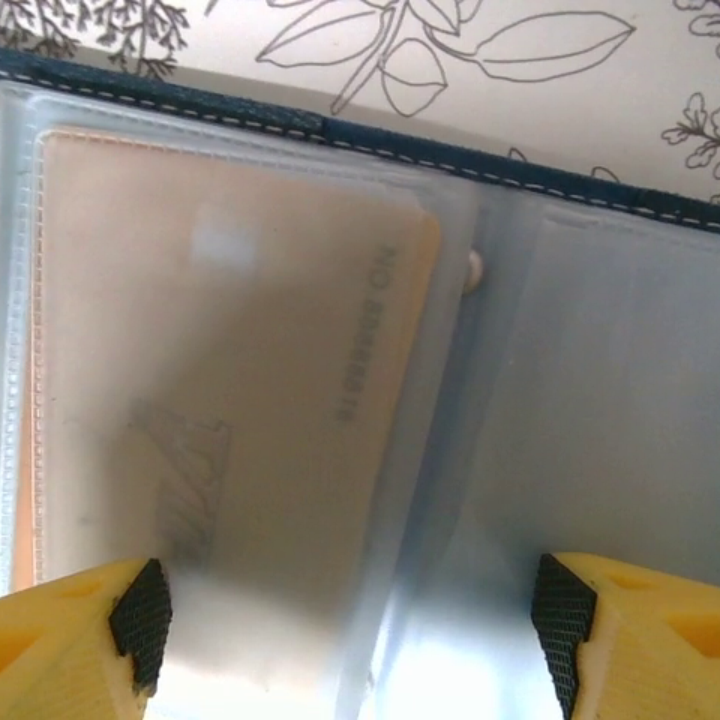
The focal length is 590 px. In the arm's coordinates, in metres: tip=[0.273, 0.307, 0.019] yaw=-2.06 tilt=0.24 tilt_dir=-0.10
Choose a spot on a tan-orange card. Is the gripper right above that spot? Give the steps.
Tan-orange card: at (224, 405)
Where the gripper would land: (355, 582)
Offset right in the image: about -0.019 m
Offset up in the image: about 0.031 m
Image right, in the arm's axes = (cos(yaw), sin(yaw)) = (cos(-2.06), sin(-2.06)) = (-0.470, -0.883)
Image up, in the arm's axes = (-sin(yaw), cos(yaw)) = (0.883, -0.470)
Move = offset right * image right + offset up * image up = -0.019 * (-0.470, -0.883) + 0.031 * (0.883, -0.470) = (0.036, 0.002) m
Target = tip + move = (0.273, 0.307) + (0.036, 0.002) = (0.309, 0.309) m
Distance to move = sqrt(0.036^2 + 0.002^2) = 0.036 m
Lined up (within 0.02 m)? 0.036 >= 0.02, so no
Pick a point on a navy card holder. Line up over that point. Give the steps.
Navy card holder: at (645, 392)
Where the gripper would land: (355, 582)
Offset right in the image: about 0.042 m
Offset up in the image: about 0.032 m
Image right, in the arm's axes = (cos(yaw), sin(yaw)) = (cos(-2.06), sin(-2.06)) = (-0.470, -0.883)
Image up, in the arm's axes = (-sin(yaw), cos(yaw)) = (0.883, -0.470)
Move = offset right * image right + offset up * image up = 0.042 * (-0.470, -0.883) + 0.032 * (0.883, -0.470) = (0.009, -0.052) m
Target = tip + move = (0.273, 0.307) + (0.009, -0.052) = (0.282, 0.255) m
Distance to move = sqrt(0.009^2 + (-0.052)^2) = 0.053 m
Lined up to begin with (within 0.02 m)? 0.053 >= 0.02, so no
